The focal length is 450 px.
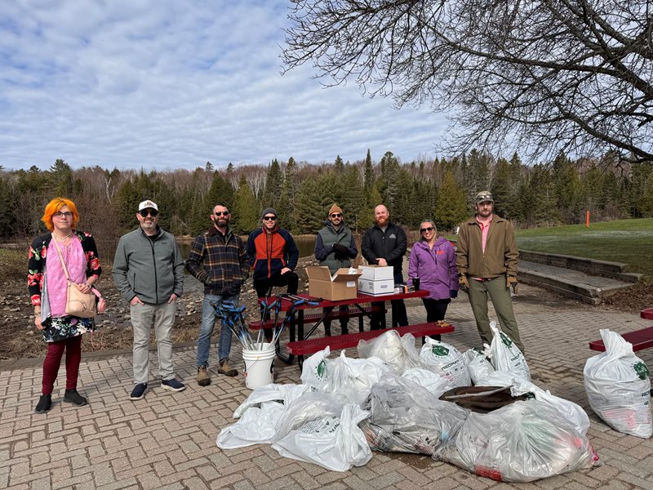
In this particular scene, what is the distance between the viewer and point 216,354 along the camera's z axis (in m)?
6.06

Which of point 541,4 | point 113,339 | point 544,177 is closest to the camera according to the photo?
point 541,4

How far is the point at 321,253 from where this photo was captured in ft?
20.1

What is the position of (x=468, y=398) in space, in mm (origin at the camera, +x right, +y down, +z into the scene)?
(1123, 1213, 3590)

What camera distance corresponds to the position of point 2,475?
10.1ft

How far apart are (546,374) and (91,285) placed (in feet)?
16.0

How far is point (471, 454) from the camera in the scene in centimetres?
298

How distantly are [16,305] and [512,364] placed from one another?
1510 cm

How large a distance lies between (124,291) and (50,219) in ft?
3.08

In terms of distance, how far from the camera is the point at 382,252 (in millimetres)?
6379

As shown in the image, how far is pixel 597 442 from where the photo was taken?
3412mm

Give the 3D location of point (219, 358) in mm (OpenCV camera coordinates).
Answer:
(-1260, 1327, 5316)

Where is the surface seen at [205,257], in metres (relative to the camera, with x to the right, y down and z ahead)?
(-1.35, 0.14, 5.04)

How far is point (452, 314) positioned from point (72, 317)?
6.80 m

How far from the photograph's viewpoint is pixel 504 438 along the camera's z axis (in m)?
2.90

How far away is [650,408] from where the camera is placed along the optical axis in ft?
12.9

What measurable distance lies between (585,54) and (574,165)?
3.27 metres

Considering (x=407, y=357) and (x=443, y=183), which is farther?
(x=443, y=183)

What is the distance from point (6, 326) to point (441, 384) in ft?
35.8

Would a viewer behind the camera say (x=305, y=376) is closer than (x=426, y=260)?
Yes

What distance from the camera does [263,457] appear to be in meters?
3.27

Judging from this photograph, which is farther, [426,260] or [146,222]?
[426,260]

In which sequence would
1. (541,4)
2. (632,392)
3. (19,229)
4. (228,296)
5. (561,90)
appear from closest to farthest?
(632,392)
(228,296)
(541,4)
(561,90)
(19,229)
